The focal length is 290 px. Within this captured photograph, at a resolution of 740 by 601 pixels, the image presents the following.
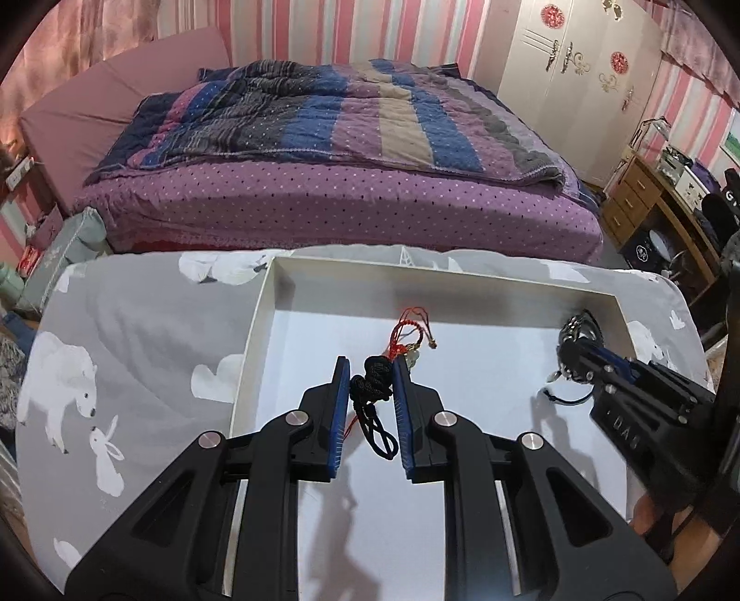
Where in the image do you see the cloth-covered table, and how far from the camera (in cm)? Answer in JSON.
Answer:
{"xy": [139, 352], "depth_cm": 16.8}

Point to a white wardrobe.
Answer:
[578,70]

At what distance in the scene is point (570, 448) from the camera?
0.163 meters

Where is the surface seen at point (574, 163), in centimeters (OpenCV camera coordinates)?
(194.1, -124.3, 198.0)

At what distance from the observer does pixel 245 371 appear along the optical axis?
0.151m

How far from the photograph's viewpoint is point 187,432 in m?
0.146

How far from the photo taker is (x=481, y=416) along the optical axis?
178 mm

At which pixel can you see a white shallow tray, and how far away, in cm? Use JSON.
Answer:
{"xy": [259, 319], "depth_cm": 17.3}

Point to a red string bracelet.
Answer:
(410, 333)

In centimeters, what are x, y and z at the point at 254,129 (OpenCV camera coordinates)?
(-40.7, -58.2, 82.6)

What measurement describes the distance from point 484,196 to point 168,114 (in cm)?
137.8

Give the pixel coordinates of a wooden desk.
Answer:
[648,199]

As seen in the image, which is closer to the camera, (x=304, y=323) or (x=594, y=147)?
(x=304, y=323)

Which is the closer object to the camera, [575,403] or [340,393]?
[340,393]

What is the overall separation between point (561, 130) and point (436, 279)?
8.579 feet

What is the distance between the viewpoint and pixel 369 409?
0.124 m

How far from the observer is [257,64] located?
1.107m

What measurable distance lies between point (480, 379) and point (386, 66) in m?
2.345

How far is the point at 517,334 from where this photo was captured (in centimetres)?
21.9

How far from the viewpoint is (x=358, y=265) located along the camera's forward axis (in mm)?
200

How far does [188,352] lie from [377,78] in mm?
1768

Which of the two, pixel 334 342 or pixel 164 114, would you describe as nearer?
pixel 334 342

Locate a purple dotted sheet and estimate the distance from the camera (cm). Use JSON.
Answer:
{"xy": [324, 204], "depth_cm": 79.5}
